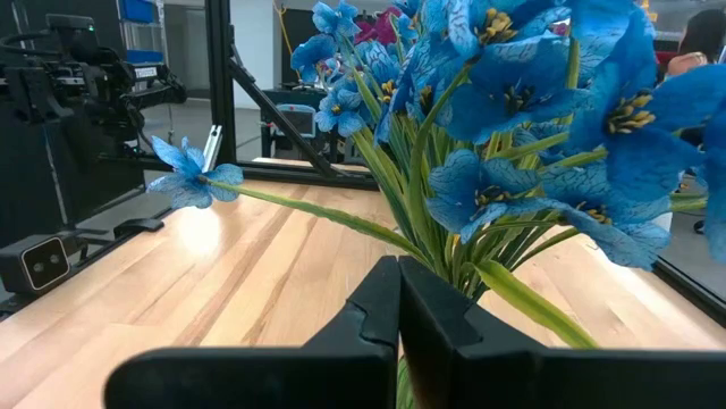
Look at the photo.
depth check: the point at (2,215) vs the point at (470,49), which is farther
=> The point at (2,215)
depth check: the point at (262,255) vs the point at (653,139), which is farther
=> The point at (262,255)
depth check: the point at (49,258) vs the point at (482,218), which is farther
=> The point at (49,258)
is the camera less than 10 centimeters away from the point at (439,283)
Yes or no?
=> Yes
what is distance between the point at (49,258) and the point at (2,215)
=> 224.3 centimeters
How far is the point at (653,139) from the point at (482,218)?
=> 4.1 centimeters
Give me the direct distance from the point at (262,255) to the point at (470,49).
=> 43.8 centimeters
